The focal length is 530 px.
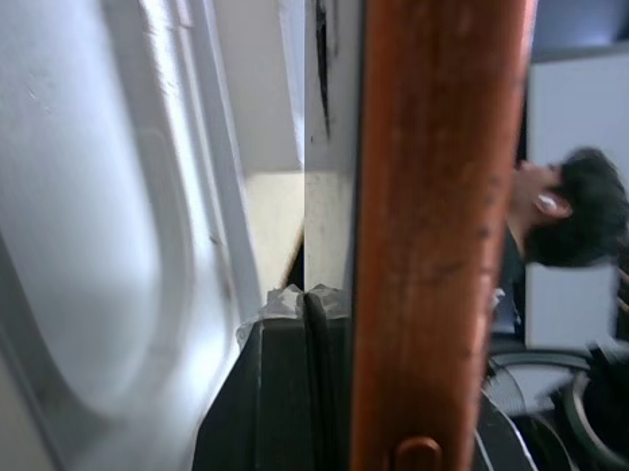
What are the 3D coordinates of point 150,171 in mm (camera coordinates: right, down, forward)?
(-44, -17, 140)

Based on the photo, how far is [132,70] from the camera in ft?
0.436

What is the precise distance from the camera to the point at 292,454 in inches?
2.31

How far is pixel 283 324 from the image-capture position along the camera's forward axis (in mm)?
76

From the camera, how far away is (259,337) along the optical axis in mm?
74

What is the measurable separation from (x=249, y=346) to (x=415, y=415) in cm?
2.7

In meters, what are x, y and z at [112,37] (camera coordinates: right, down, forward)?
(-0.047, -0.047, 0.125)

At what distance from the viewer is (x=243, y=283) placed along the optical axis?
20.4cm

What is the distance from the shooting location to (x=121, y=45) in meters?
0.129

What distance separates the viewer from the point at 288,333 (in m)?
0.074

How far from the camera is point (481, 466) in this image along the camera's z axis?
6.2cm
